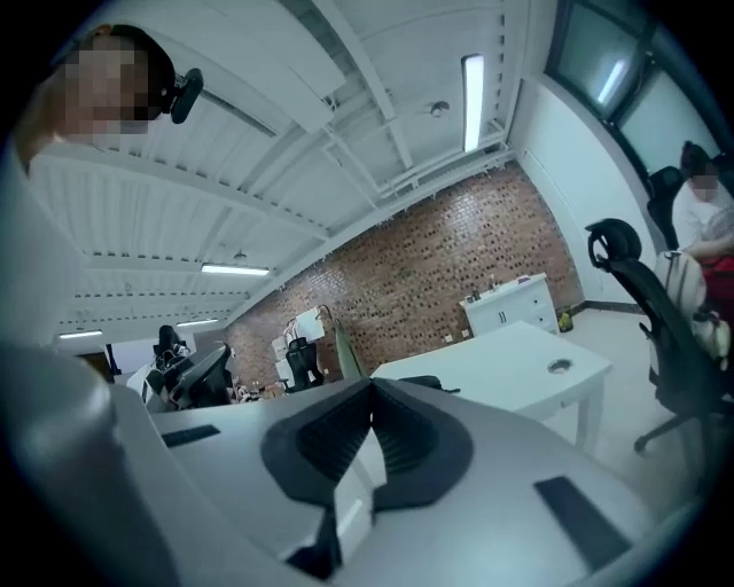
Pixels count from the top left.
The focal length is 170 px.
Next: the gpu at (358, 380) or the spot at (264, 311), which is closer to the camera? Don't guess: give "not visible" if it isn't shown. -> not visible
Can the camera see the table right now? Write 1 for yes and 0 for no. -> 1
